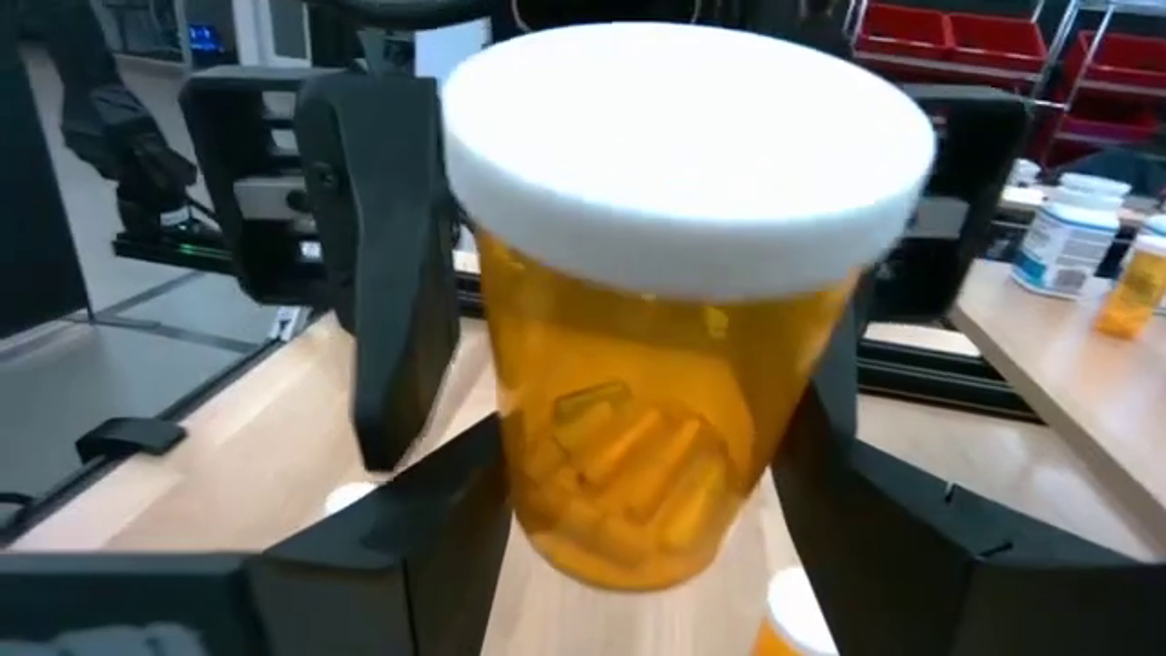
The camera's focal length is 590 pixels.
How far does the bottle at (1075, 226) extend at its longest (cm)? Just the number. 7.4
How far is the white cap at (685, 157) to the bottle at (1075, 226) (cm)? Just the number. 48.6
